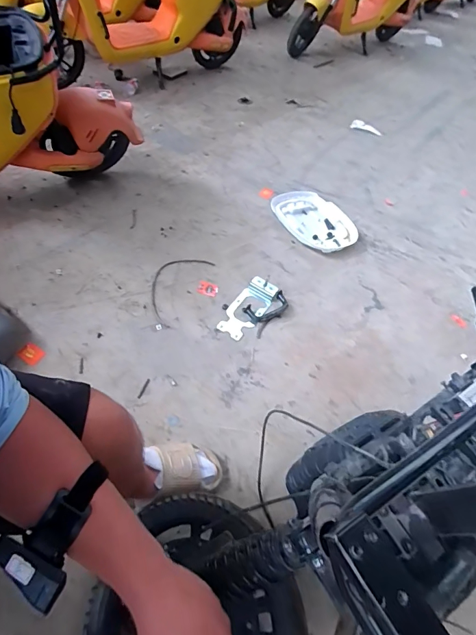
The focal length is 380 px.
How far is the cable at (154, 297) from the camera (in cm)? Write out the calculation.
Endpoints: (208, 260), (159, 326)
Real span ~ 27.7 cm
Apparent span = sqrt((208 - 159)**2 + (326 - 260)**2) = 82 px
Depth = focal length * real span / apparent span = 380 * 27.7 / 82 = 128.4 cm
